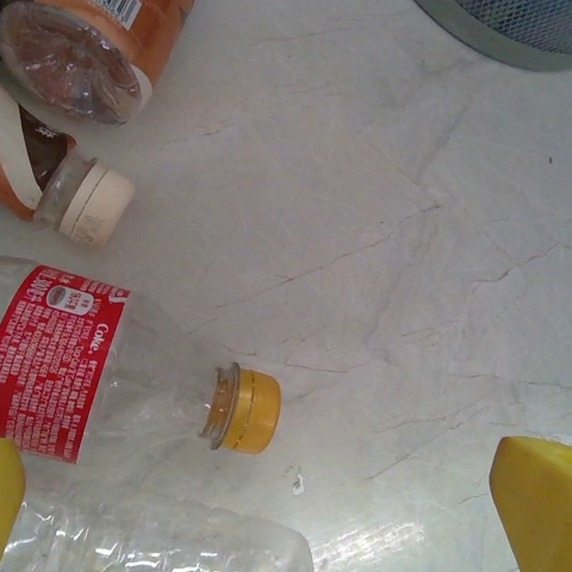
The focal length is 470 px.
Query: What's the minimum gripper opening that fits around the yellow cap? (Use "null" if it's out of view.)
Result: Maybe 16 millimetres.
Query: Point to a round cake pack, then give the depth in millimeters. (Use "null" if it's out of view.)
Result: null
